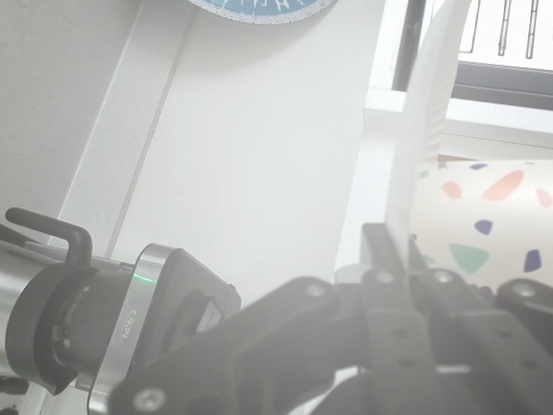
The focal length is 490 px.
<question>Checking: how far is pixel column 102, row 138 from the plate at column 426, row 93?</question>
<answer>78.5cm</answer>
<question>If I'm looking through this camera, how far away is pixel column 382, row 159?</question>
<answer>39.6cm</answer>
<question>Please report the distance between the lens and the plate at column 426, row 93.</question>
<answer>16.1cm</answer>
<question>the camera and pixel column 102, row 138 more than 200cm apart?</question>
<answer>No</answer>
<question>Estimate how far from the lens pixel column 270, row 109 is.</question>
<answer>84.1cm</answer>
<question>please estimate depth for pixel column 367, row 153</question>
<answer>40.0cm</answer>
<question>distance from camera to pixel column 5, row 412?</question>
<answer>72.1cm</answer>
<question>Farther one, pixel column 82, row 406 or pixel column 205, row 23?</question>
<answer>Pixel column 205, row 23</answer>
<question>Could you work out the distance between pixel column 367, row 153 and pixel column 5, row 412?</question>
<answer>65.5cm</answer>
